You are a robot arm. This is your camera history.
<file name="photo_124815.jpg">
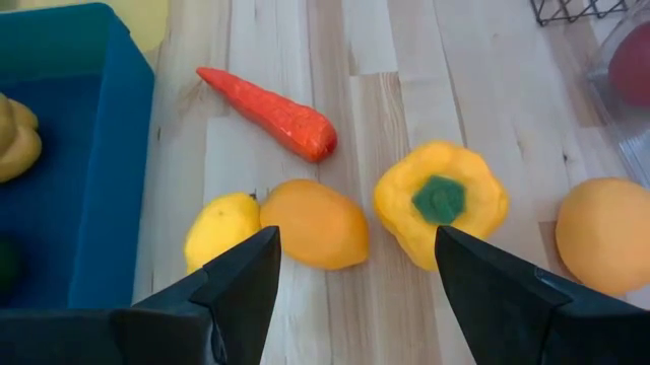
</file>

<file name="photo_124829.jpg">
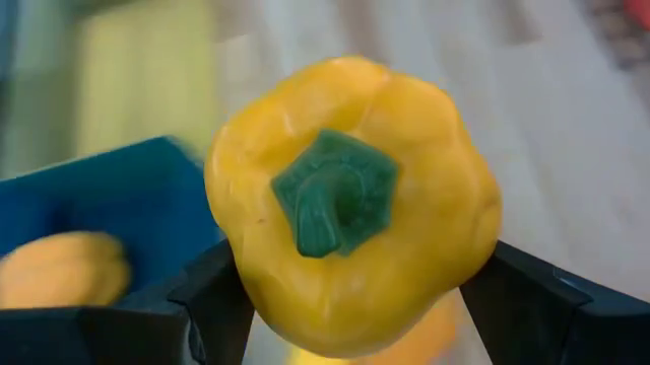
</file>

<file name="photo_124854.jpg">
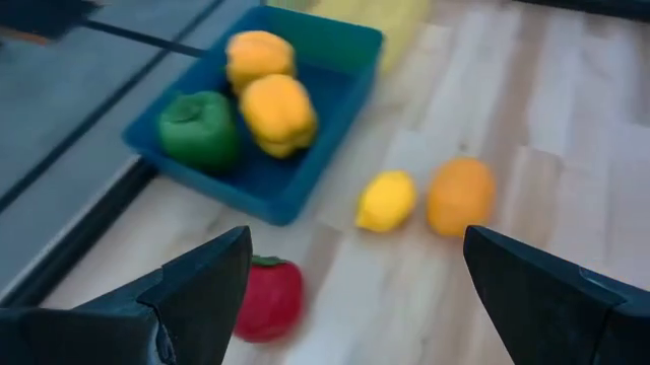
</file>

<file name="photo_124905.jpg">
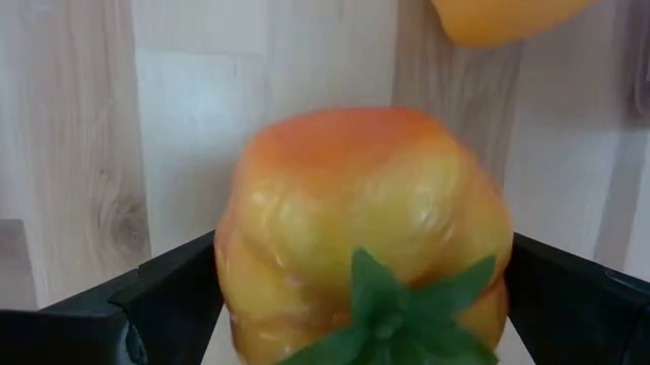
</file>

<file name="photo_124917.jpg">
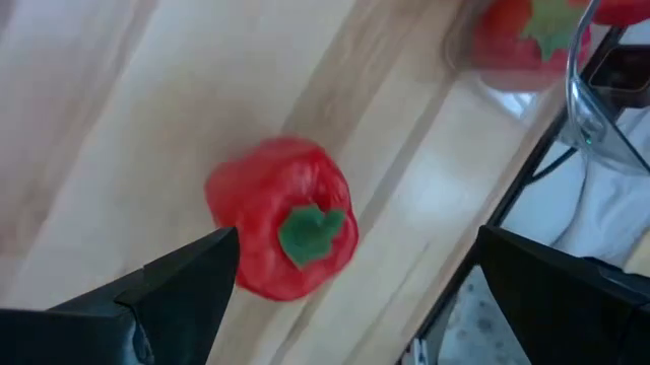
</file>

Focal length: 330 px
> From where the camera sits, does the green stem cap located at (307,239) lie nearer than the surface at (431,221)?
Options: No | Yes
Yes
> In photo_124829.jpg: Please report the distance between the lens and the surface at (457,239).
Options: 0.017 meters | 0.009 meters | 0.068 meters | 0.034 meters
0.068 meters
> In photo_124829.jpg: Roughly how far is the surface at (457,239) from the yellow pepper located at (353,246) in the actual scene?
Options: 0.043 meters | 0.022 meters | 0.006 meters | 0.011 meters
0.022 meters
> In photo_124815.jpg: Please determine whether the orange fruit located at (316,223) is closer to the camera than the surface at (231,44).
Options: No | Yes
Yes
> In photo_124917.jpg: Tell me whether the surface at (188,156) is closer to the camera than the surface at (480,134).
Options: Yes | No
Yes
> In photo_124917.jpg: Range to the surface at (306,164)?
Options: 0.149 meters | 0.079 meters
0.149 meters
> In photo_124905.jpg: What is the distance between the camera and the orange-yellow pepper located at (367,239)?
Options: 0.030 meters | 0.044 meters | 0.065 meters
0.065 meters
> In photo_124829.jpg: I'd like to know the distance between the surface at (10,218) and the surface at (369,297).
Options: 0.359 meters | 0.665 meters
0.359 meters
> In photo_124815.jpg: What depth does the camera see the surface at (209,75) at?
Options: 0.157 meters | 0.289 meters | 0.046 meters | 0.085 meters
0.289 meters
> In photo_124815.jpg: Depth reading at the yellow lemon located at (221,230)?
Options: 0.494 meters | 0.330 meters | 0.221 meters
0.221 meters
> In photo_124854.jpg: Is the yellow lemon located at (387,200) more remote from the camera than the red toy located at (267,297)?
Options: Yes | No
Yes
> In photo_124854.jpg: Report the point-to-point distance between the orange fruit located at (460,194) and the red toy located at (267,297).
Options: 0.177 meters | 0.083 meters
0.177 meters
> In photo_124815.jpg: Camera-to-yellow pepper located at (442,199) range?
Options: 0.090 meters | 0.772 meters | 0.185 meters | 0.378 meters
0.185 meters
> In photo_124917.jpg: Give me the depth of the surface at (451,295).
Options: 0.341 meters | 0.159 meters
0.341 meters
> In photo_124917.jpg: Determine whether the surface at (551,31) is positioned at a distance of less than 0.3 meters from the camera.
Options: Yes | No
Yes
